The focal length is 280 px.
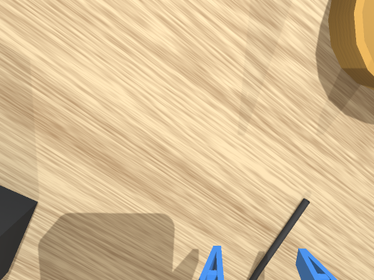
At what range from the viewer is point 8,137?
134 mm

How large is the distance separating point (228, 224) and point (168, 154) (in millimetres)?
48

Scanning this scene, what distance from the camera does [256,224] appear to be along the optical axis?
142 millimetres

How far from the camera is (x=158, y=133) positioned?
13.0 centimetres

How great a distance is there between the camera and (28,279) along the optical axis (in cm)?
15.7

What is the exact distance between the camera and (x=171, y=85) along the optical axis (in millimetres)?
124

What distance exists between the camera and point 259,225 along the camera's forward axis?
0.14 meters

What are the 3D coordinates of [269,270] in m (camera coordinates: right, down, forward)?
(0.045, 0.072, 0.150)

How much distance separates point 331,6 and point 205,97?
6.2 centimetres

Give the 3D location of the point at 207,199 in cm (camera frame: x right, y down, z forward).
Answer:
(1.1, 3.0, 13.9)

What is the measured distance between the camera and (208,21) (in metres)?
0.12

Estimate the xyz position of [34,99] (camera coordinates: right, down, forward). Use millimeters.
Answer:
(-66, -17, 128)

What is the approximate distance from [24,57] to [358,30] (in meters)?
0.13

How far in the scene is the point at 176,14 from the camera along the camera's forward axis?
0.12 m

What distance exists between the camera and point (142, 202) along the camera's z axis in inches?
5.54

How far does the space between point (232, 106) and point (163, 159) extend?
41 millimetres
